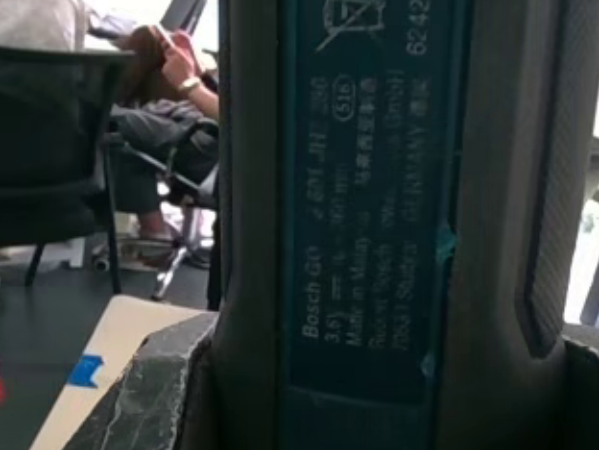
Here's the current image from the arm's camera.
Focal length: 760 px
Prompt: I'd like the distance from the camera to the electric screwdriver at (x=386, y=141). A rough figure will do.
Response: 6cm

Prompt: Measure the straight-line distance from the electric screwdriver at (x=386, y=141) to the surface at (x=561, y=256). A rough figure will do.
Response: 2cm

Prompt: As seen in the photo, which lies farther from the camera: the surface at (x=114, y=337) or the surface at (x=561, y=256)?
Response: The surface at (x=114, y=337)

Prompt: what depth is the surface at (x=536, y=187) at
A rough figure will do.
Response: 6cm

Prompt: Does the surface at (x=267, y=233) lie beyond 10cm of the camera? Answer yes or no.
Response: No

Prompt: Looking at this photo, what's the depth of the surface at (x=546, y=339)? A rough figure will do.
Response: 7cm

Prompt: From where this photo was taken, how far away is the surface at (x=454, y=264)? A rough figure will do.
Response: 6cm

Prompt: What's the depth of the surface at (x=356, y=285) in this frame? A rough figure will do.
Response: 7cm

